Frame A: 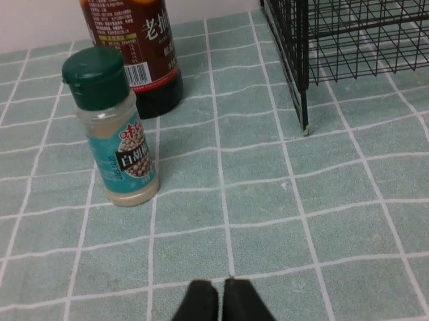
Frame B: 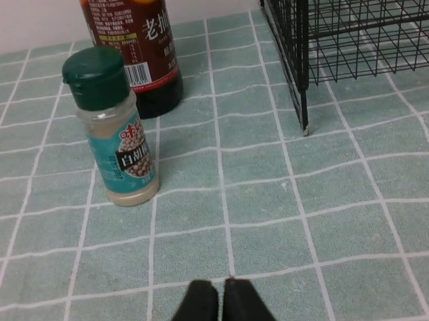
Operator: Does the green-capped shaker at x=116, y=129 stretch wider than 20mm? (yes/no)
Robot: yes
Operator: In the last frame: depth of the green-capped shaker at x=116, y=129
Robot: 310mm or so.
